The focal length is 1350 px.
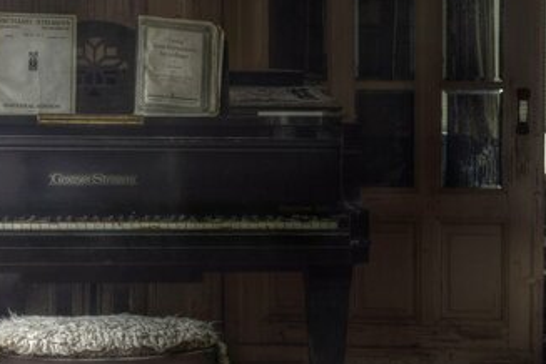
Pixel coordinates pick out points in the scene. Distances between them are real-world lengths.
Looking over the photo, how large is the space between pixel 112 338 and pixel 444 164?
2.44 meters

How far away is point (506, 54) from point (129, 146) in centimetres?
199

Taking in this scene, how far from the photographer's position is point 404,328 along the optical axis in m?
5.49

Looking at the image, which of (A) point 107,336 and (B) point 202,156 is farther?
(B) point 202,156

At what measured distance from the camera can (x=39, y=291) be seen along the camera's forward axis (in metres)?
5.44

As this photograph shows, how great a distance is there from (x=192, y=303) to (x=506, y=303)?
4.14ft

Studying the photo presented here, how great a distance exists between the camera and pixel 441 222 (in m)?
5.46

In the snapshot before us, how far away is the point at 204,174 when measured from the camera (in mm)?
3971

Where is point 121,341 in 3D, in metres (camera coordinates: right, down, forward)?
(-0.37, 0.39, 3.31)

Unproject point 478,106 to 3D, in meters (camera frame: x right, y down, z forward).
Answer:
(0.82, -0.30, 5.41)

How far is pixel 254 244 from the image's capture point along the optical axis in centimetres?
381

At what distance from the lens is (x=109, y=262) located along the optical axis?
12.4 ft

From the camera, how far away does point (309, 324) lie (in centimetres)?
392

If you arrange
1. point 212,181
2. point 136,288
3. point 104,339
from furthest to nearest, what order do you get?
point 136,288 > point 212,181 > point 104,339

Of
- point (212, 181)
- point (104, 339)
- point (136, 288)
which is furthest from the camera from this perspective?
point (136, 288)

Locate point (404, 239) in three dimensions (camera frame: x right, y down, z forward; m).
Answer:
(0.54, 0.23, 5.48)

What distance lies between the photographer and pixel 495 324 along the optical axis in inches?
214

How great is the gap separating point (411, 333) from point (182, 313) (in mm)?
937

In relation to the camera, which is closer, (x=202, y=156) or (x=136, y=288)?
(x=202, y=156)

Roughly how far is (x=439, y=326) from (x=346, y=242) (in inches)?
69.3

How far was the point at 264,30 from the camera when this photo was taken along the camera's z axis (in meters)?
5.54

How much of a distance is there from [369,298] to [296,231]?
1754mm

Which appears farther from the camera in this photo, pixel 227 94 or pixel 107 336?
pixel 227 94
